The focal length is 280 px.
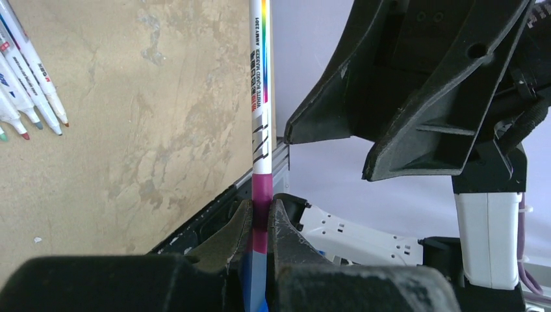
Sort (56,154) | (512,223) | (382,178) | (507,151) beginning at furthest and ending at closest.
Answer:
(512,223) > (56,154) > (507,151) > (382,178)

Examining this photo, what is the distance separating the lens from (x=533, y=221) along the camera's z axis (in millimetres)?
674

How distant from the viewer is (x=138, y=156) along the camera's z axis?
0.341 meters

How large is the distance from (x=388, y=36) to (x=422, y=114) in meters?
0.076

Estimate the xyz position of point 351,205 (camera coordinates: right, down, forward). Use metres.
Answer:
(0.203, 0.131, 0.783)

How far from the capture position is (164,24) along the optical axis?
1.146ft

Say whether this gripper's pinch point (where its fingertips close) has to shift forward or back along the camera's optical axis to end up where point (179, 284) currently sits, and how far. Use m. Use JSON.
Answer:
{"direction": "back", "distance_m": 0.111}

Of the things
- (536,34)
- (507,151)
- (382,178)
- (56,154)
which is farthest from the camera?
(56,154)

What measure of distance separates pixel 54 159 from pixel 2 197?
0.047m

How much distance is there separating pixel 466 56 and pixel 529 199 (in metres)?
0.740

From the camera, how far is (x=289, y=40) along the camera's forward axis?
0.650m

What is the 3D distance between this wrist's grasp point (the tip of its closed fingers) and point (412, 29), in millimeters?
137

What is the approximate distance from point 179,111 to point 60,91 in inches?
6.03

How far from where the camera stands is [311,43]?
637 mm

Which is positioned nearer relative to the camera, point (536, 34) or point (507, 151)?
point (536, 34)

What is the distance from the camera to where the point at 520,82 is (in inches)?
8.09

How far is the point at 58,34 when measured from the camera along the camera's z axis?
0.804 ft

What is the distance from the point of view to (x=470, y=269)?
35.2 centimetres

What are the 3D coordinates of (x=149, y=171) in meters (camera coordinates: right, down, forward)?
(-0.167, 0.016, 0.359)

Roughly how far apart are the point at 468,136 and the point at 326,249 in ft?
1.120

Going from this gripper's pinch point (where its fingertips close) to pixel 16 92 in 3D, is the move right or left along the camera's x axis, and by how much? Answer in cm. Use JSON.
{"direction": "left", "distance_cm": 19.8}

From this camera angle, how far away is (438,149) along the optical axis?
0.159m

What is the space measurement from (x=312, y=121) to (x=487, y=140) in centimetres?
16.9

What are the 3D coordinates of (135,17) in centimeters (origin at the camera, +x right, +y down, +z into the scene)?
(-16.1, -15.8, 31.1)

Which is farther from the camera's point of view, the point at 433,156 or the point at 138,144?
the point at 138,144

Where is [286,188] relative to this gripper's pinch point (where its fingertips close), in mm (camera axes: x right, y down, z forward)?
(29, 63, 674)

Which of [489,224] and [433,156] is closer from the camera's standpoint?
[433,156]
